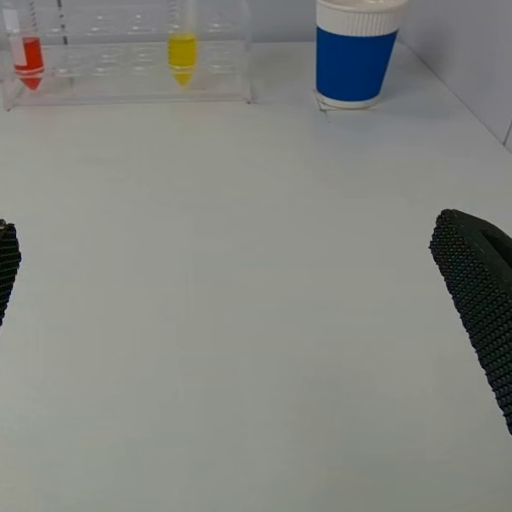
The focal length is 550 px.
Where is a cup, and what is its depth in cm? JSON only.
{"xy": [358, 9], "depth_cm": 44.0}
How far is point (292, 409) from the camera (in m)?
0.25
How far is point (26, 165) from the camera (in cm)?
43.9
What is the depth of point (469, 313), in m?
0.11
